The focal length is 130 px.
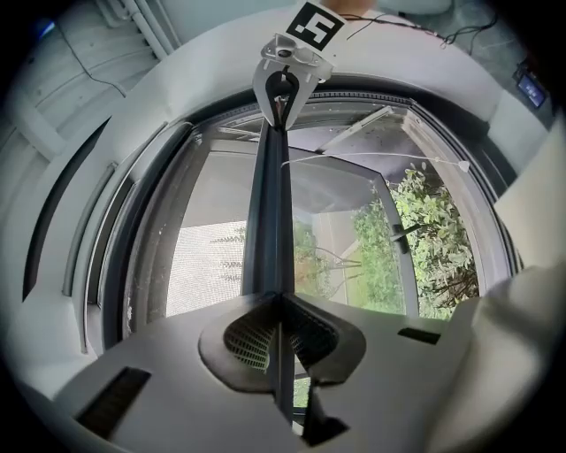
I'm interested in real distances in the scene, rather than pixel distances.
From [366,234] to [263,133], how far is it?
0.450 meters

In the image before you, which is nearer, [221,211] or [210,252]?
[210,252]

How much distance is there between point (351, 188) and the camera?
511 millimetres

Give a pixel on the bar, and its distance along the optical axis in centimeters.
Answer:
(270,203), 13.7 centimeters

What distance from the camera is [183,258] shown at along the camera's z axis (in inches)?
11.00

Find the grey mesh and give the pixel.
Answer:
[208,266]

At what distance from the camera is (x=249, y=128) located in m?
0.402

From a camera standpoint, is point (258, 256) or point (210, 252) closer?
point (258, 256)

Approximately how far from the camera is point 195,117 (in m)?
0.346

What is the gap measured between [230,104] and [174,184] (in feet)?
1.001

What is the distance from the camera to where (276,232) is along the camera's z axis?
5.01 inches

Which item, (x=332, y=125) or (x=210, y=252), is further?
(x=332, y=125)

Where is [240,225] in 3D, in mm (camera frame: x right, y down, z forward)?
(-108, -1, 346)

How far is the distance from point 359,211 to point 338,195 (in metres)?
0.101

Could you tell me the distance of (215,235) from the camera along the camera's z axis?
0.321 meters

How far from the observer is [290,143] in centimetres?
46.4

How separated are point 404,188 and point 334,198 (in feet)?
1.375

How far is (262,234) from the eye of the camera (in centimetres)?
12.8

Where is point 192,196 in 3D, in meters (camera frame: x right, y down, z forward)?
(-0.264, -0.085, 0.349)
